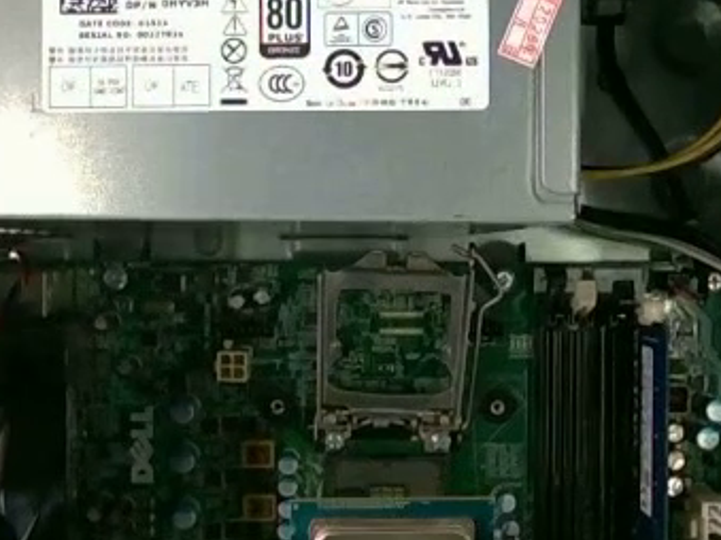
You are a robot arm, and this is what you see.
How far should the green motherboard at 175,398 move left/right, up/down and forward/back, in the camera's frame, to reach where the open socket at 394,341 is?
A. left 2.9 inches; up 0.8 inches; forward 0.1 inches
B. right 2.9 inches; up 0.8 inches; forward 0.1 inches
B. right 2.9 inches; up 0.8 inches; forward 0.1 inches
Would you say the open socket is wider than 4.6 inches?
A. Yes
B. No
B. No
